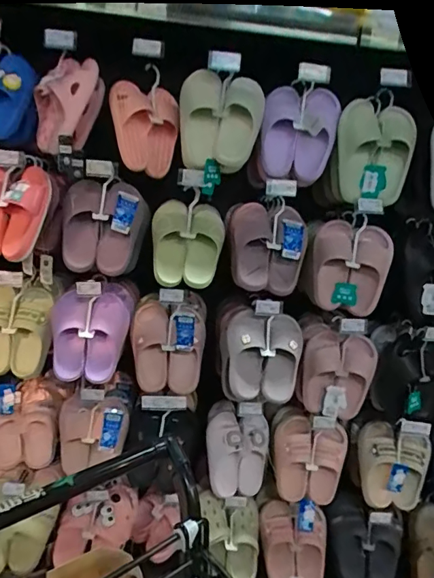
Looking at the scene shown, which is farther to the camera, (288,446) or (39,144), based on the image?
(288,446)

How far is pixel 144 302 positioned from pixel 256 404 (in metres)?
0.481

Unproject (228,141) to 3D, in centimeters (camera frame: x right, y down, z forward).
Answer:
(3.3, -40.8, 126.0)

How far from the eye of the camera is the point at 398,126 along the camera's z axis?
4.211 ft

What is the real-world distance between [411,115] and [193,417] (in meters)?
1.237

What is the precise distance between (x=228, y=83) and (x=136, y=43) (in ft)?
0.891

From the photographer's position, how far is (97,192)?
1.299 metres

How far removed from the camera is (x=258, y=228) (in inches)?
54.97

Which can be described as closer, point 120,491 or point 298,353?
point 298,353

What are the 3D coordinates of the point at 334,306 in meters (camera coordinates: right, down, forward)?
(0.370, 0.055, 1.441)

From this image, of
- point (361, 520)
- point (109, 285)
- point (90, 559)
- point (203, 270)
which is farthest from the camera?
point (361, 520)

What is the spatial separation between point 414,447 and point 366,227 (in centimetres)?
77.2

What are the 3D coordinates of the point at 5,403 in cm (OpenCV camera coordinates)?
(-66.2, 35.9, 143.0)

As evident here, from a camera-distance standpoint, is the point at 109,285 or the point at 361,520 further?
the point at 361,520

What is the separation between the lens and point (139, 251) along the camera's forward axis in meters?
1.449

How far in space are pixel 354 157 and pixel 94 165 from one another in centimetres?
74.1

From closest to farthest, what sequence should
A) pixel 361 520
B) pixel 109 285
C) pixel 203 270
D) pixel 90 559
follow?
1. pixel 90 559
2. pixel 203 270
3. pixel 109 285
4. pixel 361 520

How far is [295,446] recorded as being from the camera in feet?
4.992

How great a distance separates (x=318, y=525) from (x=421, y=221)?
44.46 inches

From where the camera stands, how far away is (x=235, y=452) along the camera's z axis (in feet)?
4.885

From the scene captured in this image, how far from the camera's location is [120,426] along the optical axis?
152.6cm

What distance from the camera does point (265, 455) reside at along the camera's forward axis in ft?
5.036

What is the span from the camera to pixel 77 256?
1329 mm
